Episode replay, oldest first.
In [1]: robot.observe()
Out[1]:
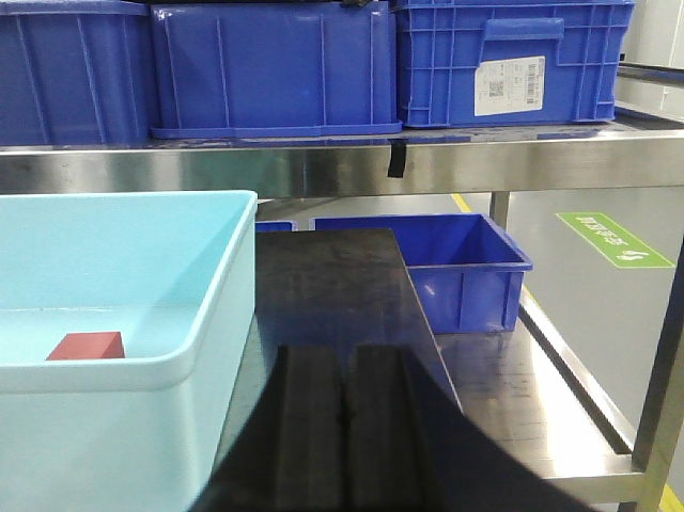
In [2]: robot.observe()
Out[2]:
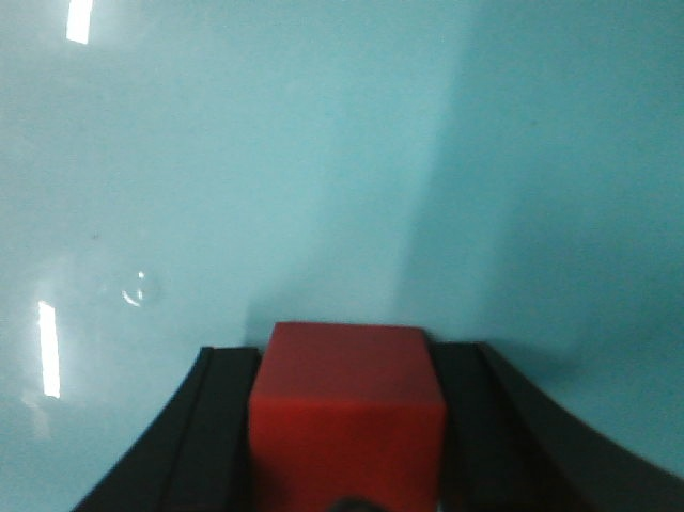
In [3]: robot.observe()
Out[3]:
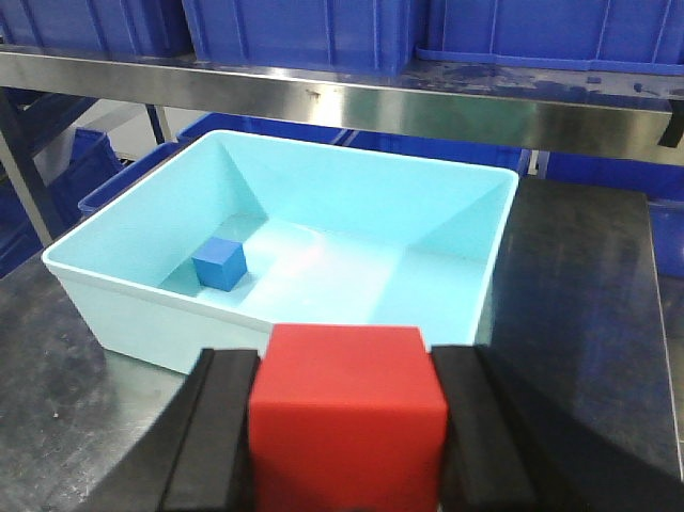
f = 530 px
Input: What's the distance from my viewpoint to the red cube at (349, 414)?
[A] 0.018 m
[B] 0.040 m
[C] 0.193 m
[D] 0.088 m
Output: D
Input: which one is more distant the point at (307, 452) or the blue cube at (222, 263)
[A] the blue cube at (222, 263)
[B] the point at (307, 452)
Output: A
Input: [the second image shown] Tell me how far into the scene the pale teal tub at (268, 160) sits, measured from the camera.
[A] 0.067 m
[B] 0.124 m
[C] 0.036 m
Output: B
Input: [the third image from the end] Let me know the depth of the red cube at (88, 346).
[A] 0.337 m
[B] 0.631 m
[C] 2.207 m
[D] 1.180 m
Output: A
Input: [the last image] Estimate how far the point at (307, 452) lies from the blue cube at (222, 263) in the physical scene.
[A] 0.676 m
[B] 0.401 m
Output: B
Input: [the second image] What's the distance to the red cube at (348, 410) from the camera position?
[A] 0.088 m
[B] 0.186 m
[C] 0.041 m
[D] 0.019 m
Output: A
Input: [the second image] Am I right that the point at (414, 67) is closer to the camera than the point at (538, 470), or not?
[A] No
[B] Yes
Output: A
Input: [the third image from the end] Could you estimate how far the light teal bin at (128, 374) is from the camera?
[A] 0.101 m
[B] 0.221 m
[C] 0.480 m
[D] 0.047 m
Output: B
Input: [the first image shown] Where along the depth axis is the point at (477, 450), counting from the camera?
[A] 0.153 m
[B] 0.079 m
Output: B
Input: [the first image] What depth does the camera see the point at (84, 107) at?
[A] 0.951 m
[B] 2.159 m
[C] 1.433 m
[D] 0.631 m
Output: D
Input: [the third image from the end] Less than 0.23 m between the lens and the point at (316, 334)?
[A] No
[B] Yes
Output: A
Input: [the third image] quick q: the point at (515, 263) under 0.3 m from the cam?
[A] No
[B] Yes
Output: A
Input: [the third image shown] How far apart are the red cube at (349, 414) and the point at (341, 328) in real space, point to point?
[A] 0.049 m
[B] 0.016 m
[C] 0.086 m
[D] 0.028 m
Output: D
